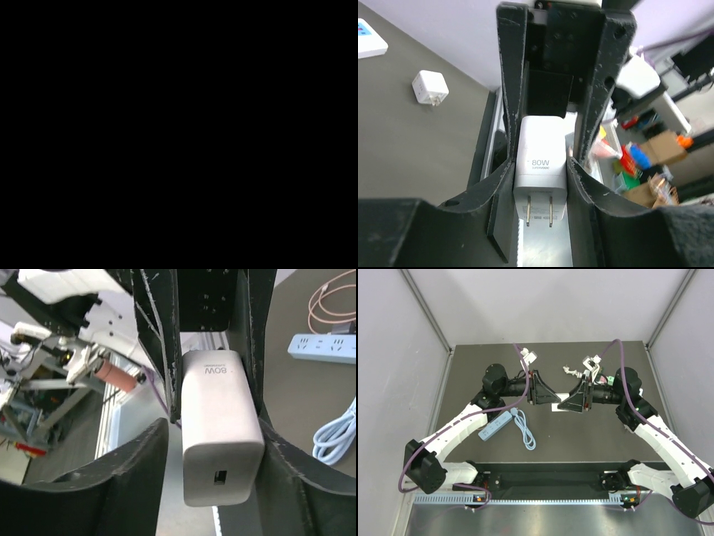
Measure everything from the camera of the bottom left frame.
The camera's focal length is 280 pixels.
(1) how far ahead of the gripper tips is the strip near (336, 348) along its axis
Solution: Approximately 27.7 centimetres
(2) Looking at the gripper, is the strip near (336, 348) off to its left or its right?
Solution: Right
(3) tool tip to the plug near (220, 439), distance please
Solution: Approximately 4.7 centimetres
